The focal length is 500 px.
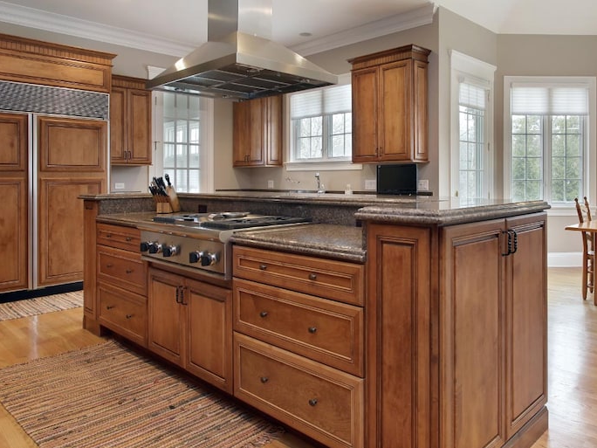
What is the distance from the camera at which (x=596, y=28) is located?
6.09m

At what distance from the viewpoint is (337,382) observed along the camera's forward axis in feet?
6.19

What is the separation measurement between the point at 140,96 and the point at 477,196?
4.21m

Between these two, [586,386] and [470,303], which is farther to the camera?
[586,386]

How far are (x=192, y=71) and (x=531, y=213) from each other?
83.1 inches

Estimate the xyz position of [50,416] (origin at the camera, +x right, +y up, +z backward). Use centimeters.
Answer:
(-120, -94, -247)

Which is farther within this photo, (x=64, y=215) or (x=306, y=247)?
(x=64, y=215)

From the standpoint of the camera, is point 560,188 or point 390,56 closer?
point 390,56

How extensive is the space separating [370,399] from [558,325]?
8.97ft

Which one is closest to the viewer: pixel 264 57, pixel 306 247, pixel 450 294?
pixel 450 294

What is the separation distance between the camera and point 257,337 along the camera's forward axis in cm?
223

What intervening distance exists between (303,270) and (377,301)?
377mm

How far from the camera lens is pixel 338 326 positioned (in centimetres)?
188

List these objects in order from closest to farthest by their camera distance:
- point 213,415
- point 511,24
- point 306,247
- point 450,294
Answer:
point 450,294 < point 306,247 < point 213,415 < point 511,24

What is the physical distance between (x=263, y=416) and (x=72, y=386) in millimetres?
1180

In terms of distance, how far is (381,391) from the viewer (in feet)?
5.70

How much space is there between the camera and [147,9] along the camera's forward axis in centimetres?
534

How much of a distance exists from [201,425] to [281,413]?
46 cm

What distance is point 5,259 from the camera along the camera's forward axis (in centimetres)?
484

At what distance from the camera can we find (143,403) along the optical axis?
259 cm

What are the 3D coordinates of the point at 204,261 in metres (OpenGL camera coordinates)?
(-0.44, -0.18, -2.40)

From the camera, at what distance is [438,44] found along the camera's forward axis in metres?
5.19

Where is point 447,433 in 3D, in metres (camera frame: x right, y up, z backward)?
(0.48, -0.68, -1.61)
